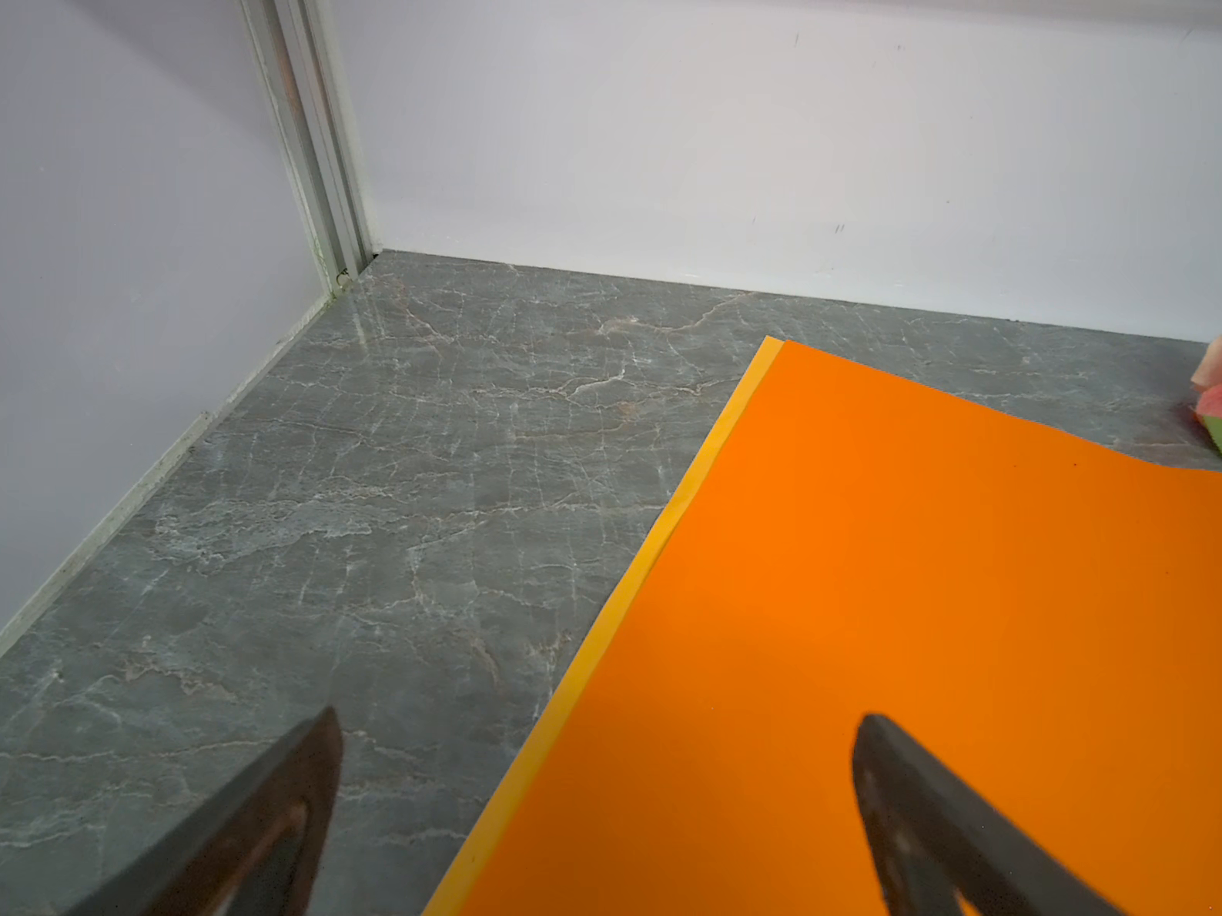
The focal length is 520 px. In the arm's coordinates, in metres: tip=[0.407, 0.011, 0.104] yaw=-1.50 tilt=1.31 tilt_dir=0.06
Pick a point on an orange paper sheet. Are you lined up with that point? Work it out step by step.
Orange paper sheet: pixel (955, 640)
Where the gripper would land if lowered vertically: (565, 880)
Gap right in the picture ≈ 0.156 m
Gap up in the picture ≈ 0.069 m
Picture right, in the arm's axes = (cos(yaw), sin(yaw)) = (cos(-1.50), sin(-1.50)) = (0.071, -0.997)
Picture up, in the arm's axes = (-sin(yaw), cos(yaw)) = (0.997, 0.071)
Move = gap right × picture right + gap up × picture up = 0.156 × (0.071, -0.997) + 0.069 × (0.997, 0.071) = (0.080, -0.151) m
Target = tip + move = (0.407, 0.011) + (0.080, -0.151) = (0.487, -0.140) m
Length of the move = √(0.080² + (-0.151)²) = 0.171 m
Lined up (within 0.02 m)? 0.171 ≥ 0.02, so no
